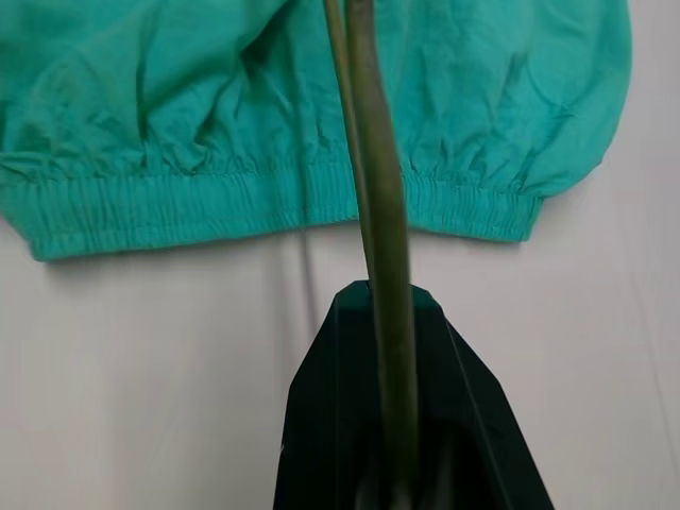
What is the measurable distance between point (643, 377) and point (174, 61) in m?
0.295

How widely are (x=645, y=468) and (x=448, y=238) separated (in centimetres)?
17.8

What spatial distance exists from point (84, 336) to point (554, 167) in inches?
8.63

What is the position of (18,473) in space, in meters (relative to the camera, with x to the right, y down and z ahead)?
(-0.102, 0.071, 0.134)

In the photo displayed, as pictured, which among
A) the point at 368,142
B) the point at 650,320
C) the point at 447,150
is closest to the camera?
the point at 368,142

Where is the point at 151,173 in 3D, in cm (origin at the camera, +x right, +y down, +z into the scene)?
(-6.7, -3.0, 15.3)

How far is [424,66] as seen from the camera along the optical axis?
0.185 meters

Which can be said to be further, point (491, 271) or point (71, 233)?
point (491, 271)

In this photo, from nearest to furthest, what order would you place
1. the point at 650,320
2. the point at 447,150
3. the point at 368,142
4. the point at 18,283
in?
the point at 368,142, the point at 18,283, the point at 447,150, the point at 650,320

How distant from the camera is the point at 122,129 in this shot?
0.145m

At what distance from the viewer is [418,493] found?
0.059m

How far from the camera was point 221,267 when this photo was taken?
162 mm

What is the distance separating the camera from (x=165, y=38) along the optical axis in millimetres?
147

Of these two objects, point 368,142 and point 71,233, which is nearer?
point 368,142

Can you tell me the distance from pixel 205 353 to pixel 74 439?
0.050 metres

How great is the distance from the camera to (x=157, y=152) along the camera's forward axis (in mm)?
153

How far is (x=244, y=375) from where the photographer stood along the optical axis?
16.1 cm

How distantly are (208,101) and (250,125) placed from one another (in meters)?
0.018

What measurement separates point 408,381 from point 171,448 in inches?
4.78

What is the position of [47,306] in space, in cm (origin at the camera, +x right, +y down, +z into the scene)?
(-9.9, 1.8, 14.3)

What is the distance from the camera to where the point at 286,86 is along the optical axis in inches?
6.61

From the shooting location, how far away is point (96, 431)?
0.466 feet
